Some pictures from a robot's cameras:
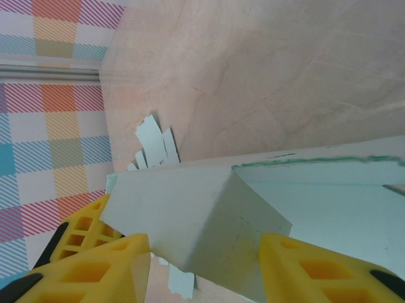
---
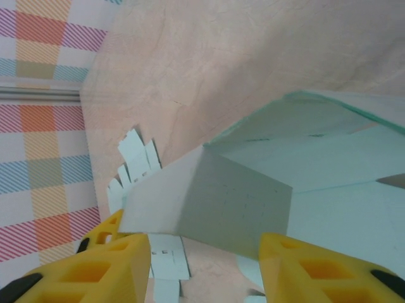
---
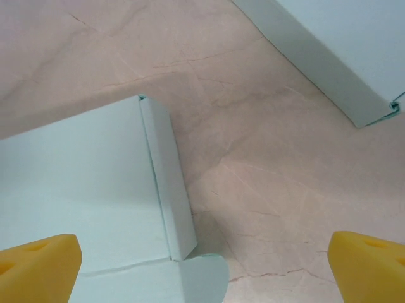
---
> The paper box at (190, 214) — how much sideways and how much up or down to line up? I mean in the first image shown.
0.5 centimetres left, then 1.2 centimetres up.
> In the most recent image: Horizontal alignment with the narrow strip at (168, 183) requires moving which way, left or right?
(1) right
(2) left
(2) left
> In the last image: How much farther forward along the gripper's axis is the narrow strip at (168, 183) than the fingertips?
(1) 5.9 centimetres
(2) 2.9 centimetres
(1) 5.9 centimetres
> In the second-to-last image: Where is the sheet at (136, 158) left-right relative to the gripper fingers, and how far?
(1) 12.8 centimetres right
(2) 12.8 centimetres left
(2) 12.8 centimetres left
